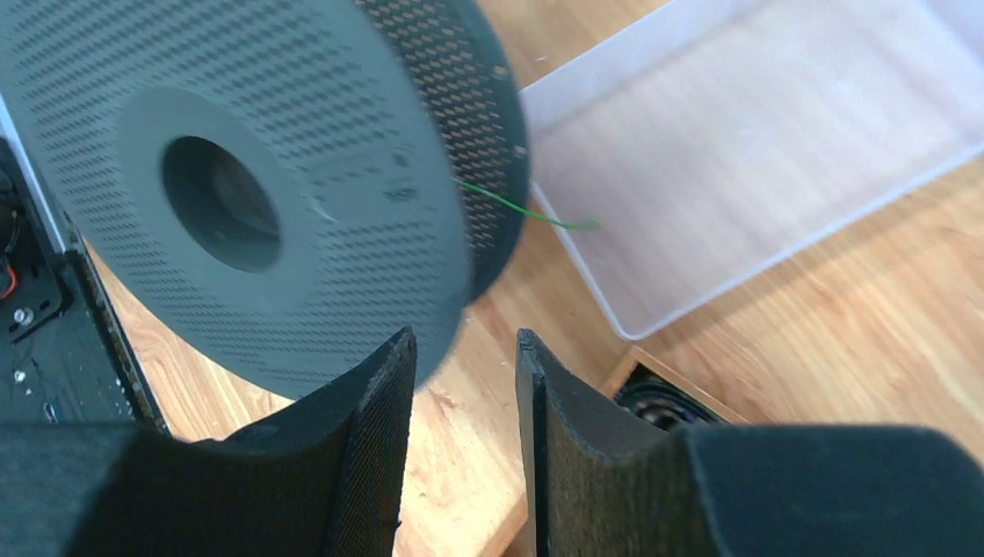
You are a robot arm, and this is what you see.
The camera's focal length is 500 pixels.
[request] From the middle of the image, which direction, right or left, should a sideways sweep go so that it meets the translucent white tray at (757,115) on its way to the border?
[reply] right
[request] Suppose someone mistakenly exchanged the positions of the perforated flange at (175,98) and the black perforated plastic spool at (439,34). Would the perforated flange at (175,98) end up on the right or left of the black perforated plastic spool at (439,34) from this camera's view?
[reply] right
